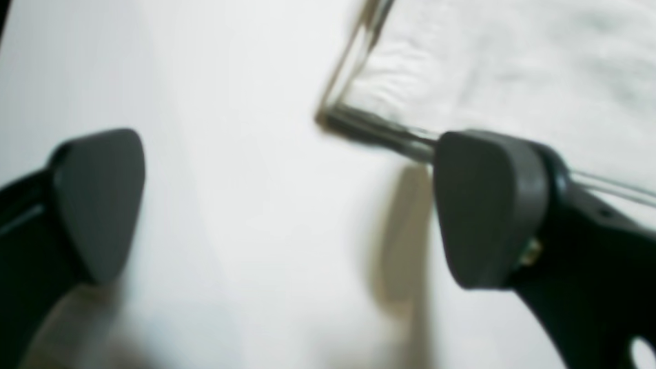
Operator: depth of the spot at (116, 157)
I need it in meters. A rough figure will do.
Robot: 0.08 m.
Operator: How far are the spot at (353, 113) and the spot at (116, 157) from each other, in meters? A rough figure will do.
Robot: 0.07 m.
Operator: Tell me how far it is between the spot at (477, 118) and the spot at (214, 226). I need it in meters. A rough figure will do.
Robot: 0.10 m.
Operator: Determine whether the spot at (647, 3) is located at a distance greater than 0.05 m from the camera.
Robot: Yes.
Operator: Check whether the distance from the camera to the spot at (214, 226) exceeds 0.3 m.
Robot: No.
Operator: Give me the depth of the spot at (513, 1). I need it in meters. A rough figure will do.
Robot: 0.12 m.
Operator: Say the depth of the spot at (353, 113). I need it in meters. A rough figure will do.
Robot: 0.13 m.
